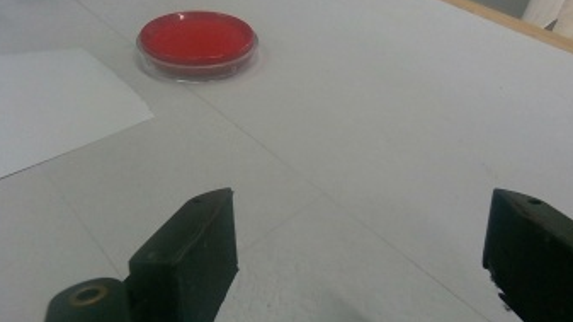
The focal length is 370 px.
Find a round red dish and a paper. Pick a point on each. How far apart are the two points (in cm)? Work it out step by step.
Round red dish: pixel (196, 43), depth: about 24.6 cm
Paper: pixel (48, 101), depth: about 20.8 cm
Difference in the image plane: about 8.6 cm
Depth difference = 24.6 - 20.8 = 3.8 cm
Distance = sqrt(difference in the image plane^2 + depth difference^2) = sqrt(8.6^2 + 3.8^2) = 9.4 cm
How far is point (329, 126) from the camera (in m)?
0.219
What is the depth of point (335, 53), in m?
0.284
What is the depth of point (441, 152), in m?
0.214
